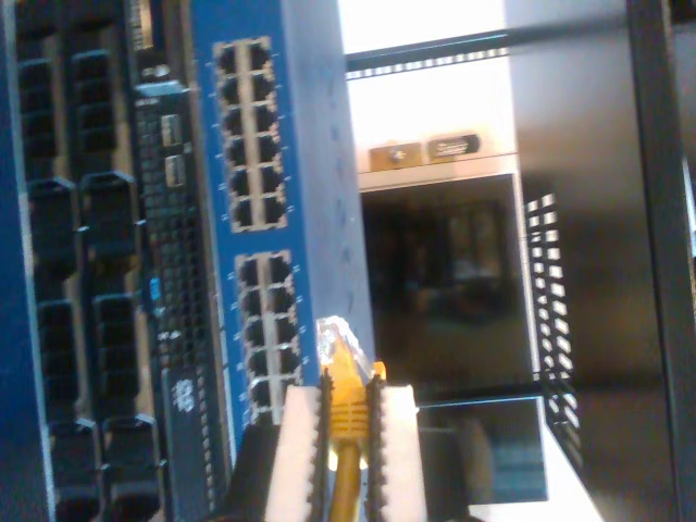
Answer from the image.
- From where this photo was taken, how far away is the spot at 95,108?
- 30.1 centimeters.
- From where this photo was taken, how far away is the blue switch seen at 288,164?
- 30.9 centimeters.
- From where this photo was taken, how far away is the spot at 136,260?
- 30.2 centimeters.
